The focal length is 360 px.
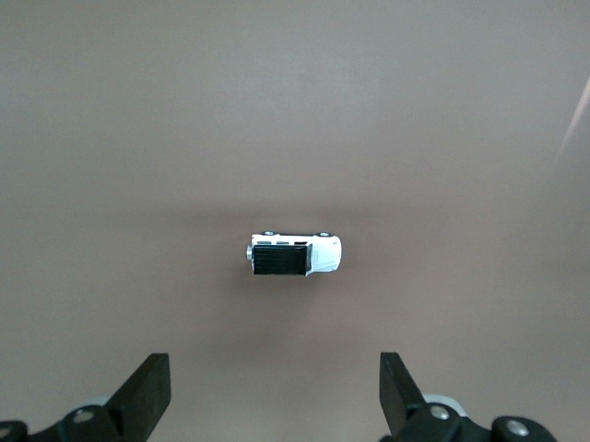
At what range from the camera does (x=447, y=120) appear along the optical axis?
1.581ft

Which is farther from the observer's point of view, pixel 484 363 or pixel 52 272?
pixel 484 363

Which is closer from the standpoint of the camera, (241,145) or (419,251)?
(241,145)

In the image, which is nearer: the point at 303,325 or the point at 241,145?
the point at 241,145

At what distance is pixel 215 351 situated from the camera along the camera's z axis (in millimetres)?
558

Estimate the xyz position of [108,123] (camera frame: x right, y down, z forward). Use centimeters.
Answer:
(-25.4, -13.6, 47.6)

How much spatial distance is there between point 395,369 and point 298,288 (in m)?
0.406

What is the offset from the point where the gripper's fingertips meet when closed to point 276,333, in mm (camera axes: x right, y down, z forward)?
(-23, 106, 388)

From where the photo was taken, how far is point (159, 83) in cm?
46.5

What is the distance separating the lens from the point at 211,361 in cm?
56.1

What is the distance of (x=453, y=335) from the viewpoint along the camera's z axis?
55.7 centimetres

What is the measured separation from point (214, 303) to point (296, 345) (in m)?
0.144

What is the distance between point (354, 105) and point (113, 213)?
0.367 metres

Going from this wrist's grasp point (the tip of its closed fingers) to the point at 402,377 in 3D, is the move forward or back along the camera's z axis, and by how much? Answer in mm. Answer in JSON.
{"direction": "back", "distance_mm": 40}

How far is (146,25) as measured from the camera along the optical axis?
448 millimetres

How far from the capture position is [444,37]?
0.458 metres

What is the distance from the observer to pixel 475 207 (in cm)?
51.1

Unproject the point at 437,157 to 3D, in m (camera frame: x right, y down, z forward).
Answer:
(0.193, -0.093, 0.494)

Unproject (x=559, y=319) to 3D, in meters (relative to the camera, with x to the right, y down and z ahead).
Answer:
(0.409, 0.149, 0.555)

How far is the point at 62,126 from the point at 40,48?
0.097 m

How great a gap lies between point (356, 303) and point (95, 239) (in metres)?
0.395

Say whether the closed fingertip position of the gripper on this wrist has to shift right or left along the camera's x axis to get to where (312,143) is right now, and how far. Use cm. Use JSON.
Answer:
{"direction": "right", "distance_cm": 3.1}

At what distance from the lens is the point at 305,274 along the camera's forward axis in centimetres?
48.0

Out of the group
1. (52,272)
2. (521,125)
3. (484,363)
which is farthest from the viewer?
(484,363)

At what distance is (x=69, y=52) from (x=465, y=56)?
0.511m

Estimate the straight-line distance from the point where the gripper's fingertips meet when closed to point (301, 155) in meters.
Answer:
0.363

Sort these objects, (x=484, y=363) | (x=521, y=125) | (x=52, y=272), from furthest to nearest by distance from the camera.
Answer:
(x=484, y=363)
(x=52, y=272)
(x=521, y=125)
